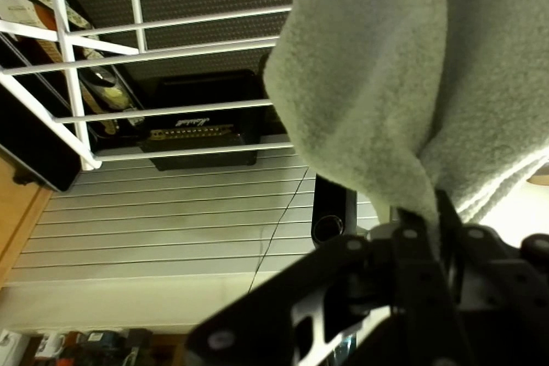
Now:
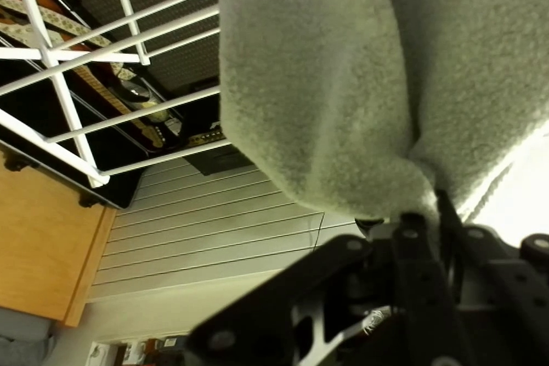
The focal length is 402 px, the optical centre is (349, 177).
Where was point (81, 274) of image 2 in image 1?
[2, 255]
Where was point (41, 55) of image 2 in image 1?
[58, 38]
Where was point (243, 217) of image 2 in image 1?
[194, 217]
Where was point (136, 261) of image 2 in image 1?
[68, 248]
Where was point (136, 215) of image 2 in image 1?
[74, 200]
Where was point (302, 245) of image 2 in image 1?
[251, 253]
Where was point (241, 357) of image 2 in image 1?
on the gripper
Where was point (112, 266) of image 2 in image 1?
[39, 250]
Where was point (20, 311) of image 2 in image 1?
out of view
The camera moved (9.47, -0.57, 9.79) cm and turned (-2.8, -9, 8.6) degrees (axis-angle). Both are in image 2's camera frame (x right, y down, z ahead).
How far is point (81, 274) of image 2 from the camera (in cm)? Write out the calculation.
Match in image 1: (2, 255)
Lens distortion: small
Without the rotation = (2, 255) rotated by (2.8, 9, -8.6) degrees = (114, 268)
Parallax in x = 114 - 81 = 33 px
Pixels from centre = 114 - 349 = -235 px
Depth = (focal length * move right - pixels from centre * move ahead) / parallax = (402 * 9.47 - (-235) * 9.79) / 33 = (3806.94 - (-2300.65)) / 33 = 6107.59 / 33 = 185.1 cm
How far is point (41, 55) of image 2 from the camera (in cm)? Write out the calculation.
Match in image 1: (58, 38)
Lens distortion: small
Without the rotation = (58, 38) rotated by (2.8, 9, -8.6) degrees = (125, 67)
Parallax in x = 125 - 41 = 84 px
Pixels from centre = 125 - 349 = -224 px
Depth = (focal length * move right - pixels from centre * move ahead) / parallax = (402 * 9.47 - (-224) * 9.79) / 84 = (3806.94 - (-2192.96)) / 84 = 5999.9 / 84 = 71.4 cm
